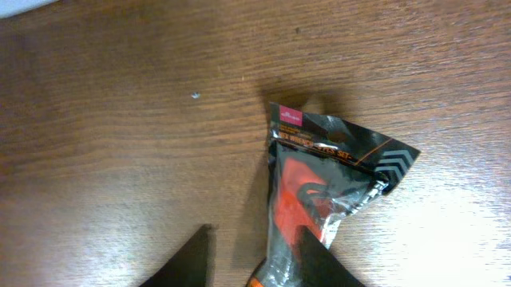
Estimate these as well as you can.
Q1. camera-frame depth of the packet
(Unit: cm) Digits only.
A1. 13.9

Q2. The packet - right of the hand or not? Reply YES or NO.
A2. YES

